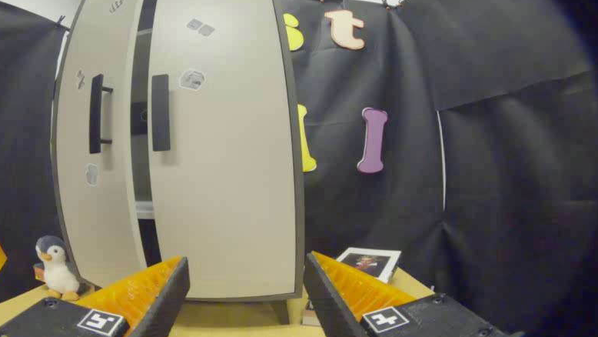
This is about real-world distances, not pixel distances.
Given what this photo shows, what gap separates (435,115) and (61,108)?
1.335 m

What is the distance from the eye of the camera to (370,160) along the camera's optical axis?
1.017 m

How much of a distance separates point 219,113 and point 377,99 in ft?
2.672

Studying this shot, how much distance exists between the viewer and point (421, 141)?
1.015 metres

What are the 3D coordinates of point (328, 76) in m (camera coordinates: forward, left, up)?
(0.969, -0.141, 0.431)

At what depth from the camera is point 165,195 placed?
378mm

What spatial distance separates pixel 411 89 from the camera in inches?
39.56

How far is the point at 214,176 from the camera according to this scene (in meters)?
0.400

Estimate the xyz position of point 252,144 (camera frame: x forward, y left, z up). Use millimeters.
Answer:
(414, 79, 47)

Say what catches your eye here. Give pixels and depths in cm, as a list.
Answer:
- book (367,261): 61.0 cm
- toy penguin (58,265): 36.2 cm

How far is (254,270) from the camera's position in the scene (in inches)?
16.93

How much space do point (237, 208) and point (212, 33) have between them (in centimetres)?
38.1

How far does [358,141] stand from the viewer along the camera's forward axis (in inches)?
39.40

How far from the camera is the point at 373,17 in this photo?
3.366 feet

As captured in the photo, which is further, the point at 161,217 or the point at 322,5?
the point at 322,5

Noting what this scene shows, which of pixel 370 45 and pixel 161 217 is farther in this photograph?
pixel 370 45

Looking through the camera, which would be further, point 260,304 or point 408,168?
point 408,168

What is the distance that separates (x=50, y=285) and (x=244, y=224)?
61.5 centimetres
